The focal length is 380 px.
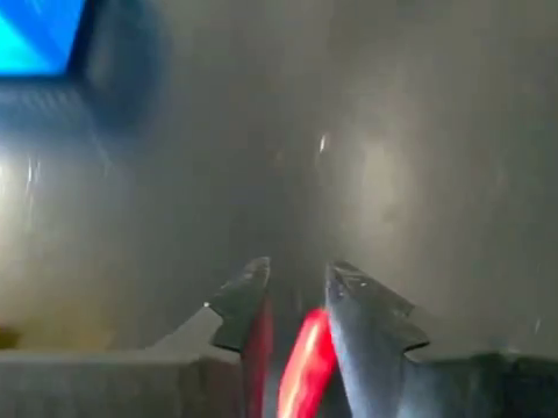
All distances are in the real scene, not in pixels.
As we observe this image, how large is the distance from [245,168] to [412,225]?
0.071m

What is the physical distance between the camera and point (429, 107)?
159 millimetres

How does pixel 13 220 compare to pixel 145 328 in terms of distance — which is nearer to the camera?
pixel 145 328

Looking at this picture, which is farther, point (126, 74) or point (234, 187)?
point (126, 74)

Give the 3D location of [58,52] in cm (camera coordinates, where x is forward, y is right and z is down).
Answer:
(17.0, -10.1, -7.2)

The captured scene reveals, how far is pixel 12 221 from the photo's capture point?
0.166 metres

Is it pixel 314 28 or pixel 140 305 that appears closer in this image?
pixel 140 305

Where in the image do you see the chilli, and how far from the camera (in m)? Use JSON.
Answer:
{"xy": [300, 347], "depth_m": 0.129}

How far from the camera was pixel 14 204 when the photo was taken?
16.8cm

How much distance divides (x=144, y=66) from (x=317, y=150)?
9.6 cm

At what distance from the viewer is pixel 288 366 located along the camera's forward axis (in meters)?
0.130

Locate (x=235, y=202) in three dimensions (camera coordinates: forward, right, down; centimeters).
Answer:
(15.7, -1.8, -0.3)

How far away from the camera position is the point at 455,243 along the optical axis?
0.143 m

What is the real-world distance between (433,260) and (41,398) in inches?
5.26

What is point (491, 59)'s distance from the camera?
0.162 metres

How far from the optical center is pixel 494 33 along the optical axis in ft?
0.542

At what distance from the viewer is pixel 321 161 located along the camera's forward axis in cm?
15.8
